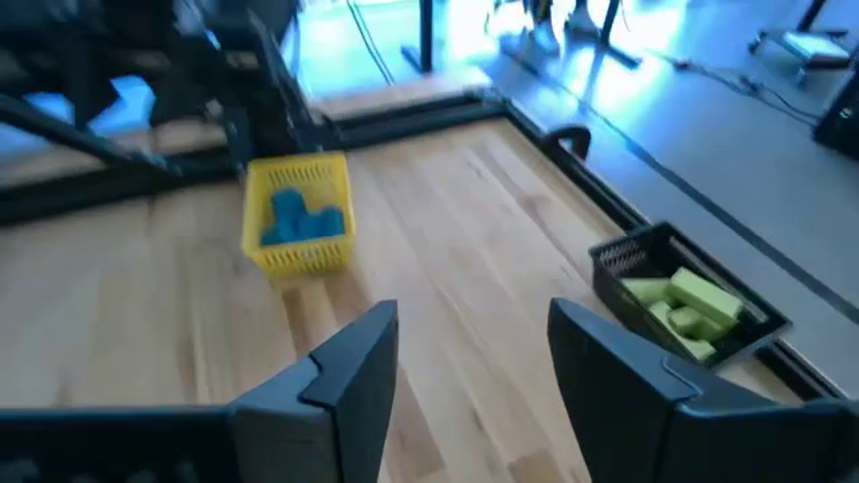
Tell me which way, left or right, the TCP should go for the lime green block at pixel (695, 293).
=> right
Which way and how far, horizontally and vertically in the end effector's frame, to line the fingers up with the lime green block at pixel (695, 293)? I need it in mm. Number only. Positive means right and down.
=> (236, 137)
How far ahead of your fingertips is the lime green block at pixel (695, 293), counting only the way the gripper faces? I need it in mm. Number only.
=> 280
